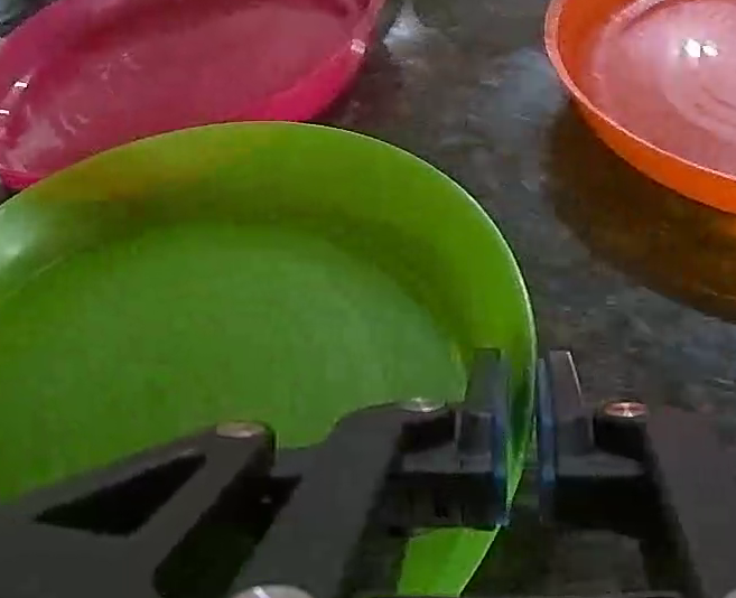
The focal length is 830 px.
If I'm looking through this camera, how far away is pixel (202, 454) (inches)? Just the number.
4
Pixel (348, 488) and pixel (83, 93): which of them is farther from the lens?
pixel (83, 93)
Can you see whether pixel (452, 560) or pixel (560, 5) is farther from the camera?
pixel (560, 5)
